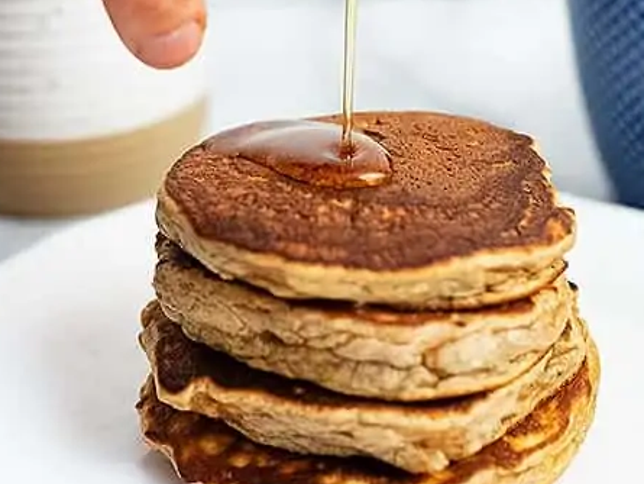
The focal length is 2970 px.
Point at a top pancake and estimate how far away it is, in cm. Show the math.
Location: (382, 231)
Edge pixels: (159, 222), (573, 216)
Apparent size = sqrt((573 - 159)^2 + (222 - 216)^2) = 414 px
Physical size ≈ 9.3 cm
Distance = focal length * physical size / apparent size = 2970 * 9.3 / 414 = 66.7 cm
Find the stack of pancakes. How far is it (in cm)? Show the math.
Location: (369, 335)
Edge pixels: (143, 326), (595, 348)
Apparent size = sqrt((595 - 143)^2 + (348 - 326)^2) = 453 px
Physical size ≈ 10.1 cm
Distance = focal length * physical size / apparent size = 2970 * 10.1 / 453 = 66.2 cm
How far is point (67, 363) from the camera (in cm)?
74.4
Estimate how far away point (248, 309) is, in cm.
65.9
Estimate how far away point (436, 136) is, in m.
0.72
